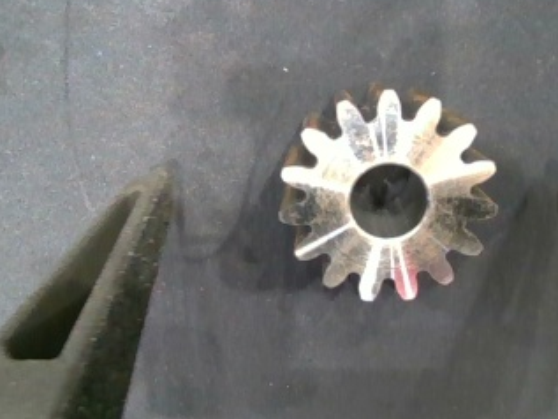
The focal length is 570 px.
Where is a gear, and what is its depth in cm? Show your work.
Position in the image: (382, 201)
Endpoints: (286, 194), (484, 194)
Apparent size = 484 - 286 = 198 px
Real size ≈ 3.9 cm
Depth = focal length × real size / apparent size = 570 × 3.9 / 198 = 11.2 cm
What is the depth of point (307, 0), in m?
0.123
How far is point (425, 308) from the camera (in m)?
0.144
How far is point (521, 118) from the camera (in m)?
0.129
